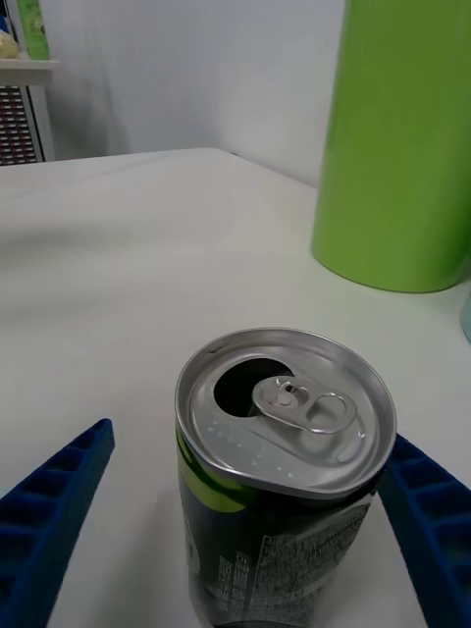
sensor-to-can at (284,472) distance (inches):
3
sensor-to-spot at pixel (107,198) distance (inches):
20
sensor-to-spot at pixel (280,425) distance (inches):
3
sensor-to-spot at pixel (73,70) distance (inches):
61
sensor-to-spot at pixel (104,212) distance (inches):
19
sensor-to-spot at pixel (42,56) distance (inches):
48
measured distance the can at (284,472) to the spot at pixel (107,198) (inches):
20
